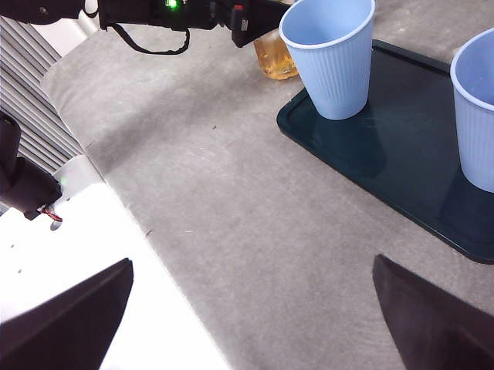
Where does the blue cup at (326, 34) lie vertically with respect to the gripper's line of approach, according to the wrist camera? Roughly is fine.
Move 86 mm up.
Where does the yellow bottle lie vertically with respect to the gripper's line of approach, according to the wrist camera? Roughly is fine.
Move 54 mm up.
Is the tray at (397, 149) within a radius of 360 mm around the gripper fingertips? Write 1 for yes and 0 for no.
1
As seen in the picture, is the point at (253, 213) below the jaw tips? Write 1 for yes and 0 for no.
0.
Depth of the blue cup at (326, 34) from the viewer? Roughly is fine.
Roughly 356 mm.
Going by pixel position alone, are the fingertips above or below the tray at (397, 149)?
In the picture, the fingertips are below the tray at (397, 149).
